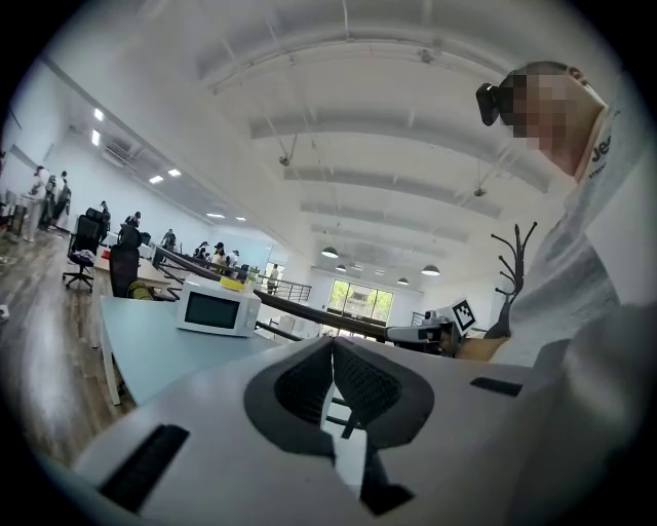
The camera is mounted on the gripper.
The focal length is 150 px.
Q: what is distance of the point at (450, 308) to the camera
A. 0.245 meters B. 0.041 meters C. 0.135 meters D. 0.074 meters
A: A.
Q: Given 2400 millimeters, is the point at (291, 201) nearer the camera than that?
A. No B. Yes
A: A.
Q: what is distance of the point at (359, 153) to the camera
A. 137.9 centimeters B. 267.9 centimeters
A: B.
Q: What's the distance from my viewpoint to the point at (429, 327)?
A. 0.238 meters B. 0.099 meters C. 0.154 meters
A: A.
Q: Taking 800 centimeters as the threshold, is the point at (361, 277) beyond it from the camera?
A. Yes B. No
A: B.
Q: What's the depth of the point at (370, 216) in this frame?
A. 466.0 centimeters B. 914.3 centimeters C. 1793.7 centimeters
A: A.
